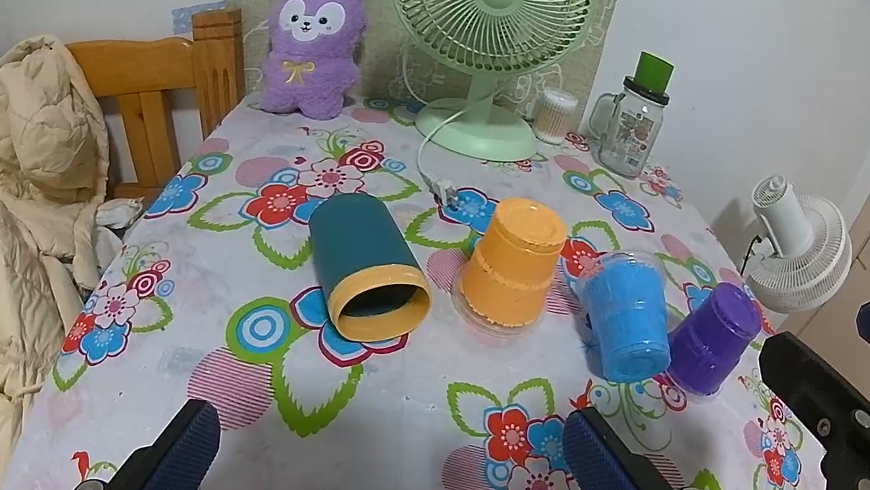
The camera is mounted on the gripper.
If the camera faces along -z, as in OpenGL, which would have the larger z coordinate, the purple cup near <710, 342> or the purple plush toy?
The purple cup
On a mirror-reversed display of this view, which side of the orange cup near <504, 284> would the purple cup near <710, 342> show up on, right or left?
Left
If a gripper is opened to exactly fit the purple plush toy and then used on the orange cup near <504, 284>, would the opening be too narrow or too wide?
Too wide
If this photo were turned upside down, would the purple cup near <710, 342> show up to the right or left of the purple plush toy?
Left
Which should you avoid if you want the smaller object, the orange cup near <504, 284> or the purple plush toy?
The purple plush toy
If I tell someone standing where the camera is to look right of the orange cup near <504, 284> to find the purple plush toy, is that correct advice?
No
